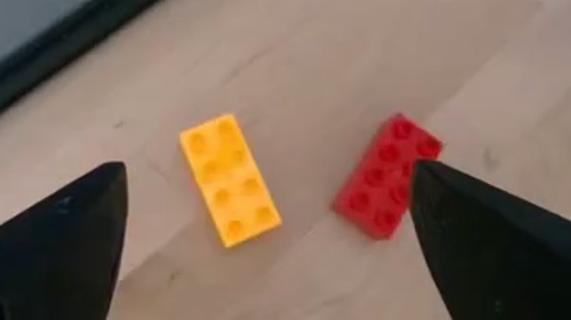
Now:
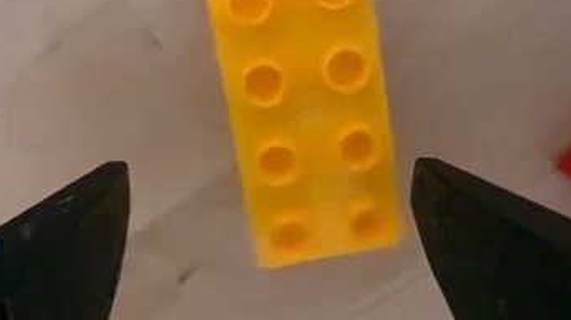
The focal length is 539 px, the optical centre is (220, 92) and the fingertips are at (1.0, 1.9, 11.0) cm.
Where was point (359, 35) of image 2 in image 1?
[239, 144]
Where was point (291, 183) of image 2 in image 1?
[229, 203]
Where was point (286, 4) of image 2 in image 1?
[210, 138]
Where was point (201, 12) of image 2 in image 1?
[177, 150]
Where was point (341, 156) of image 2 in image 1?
[246, 190]
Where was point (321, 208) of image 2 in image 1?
[241, 212]
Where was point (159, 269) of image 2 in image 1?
[158, 276]
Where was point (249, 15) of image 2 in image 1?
[199, 143]
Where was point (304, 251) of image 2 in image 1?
[242, 232]
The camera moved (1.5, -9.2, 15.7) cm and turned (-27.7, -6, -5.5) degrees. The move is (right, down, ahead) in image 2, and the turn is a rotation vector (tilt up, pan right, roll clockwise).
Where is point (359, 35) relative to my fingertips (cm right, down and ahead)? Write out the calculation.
In image 1: (239, 144)
Lens distortion: small
Without the rotation = (239, 144) rotated by (27.7, 6, 5.5) degrees = (308, -124)
Parallax in y = -124 − 35 = -159 px
Pixels from centre = -124 − 92 = -216 px
Depth = (focal length × move down − pixels from centre × move ahead) ÷ parallax = (539 × (-9.2) − (-216) × 15.7) ÷ (-159) = (-4958.8 − (-3391.2)) ÷ (-159) = -1567.6 ÷ (-159) = 9.9 cm
Right of the camera = (x − centre x) × depth ÷ focal length = (359 − 220) × 9.9 ÷ 539 = 2.6 cm
Down from the camera = (y − centre y) × depth ÷ focal length = (35 − 92) × 9.9 ÷ 539 = -1.0 cm
From the fingertips = (right, down, depth) − fingertips = (2.6, -1.0, 9.9) − (1.0, 1.9, 11.0) = (1.6, -2.9, -1.1) cm
Between the fingers? no
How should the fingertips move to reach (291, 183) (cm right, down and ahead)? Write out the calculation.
In image 1: (229, 203)
Lens distortion: small
Without the rotation = (229, 203) rotated by (27.7, 6, 5.5) degrees = (289, -60)
Parallax in y = -60 − 183 = -243 px
Pixels from centre = -60 − 92 = -152 px
Depth = (focal length × move down − pixels from centre × move ahead) ÷ parallax = (539 × (-9.2) − (-152) × 15.7) ÷ (-243) = (-4958.8 − (-2386.4)) ÷ (-243) = -2572.4 ÷ (-243) = 10.6 cm
Right of the camera = (x − centre x) × depth ÷ focal length = (291 − 220) × 10.6 ÷ 539 = 1.4 cm
Down from the camera = (y − centre y) × depth ÷ focal length = (183 − 92) × 10.6 ÷ 539 = 1.8 cm
From the fingertips = (right, down, depth) − fingertips = (1.4, 1.8, 10.6) − (1.0, 1.9, 11.0) = (0.4, -0.1, -0.4) cm
Between the fingers? yes
